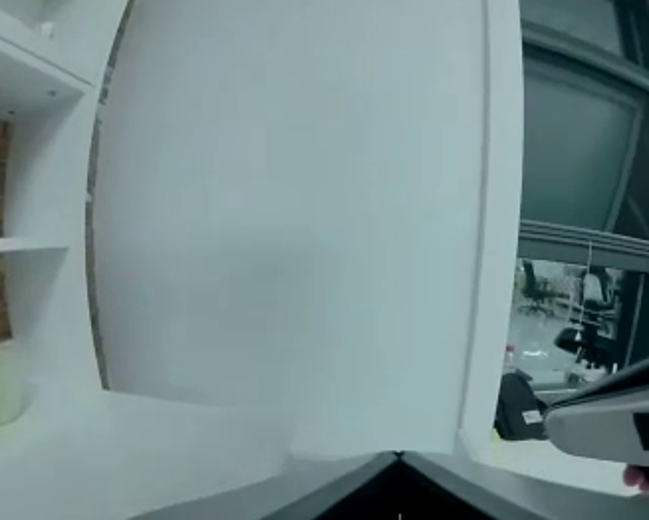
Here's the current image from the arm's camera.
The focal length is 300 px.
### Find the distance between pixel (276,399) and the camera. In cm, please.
Approximately 75.1 centimetres

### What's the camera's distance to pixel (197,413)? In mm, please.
Approximately 422 millimetres

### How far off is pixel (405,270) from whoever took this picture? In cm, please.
Approximately 69.6 centimetres

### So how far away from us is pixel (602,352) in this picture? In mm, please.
Approximately 1054 millimetres

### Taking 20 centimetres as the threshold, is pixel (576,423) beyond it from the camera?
Nope

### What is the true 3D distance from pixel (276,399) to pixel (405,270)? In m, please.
Approximately 0.475 metres

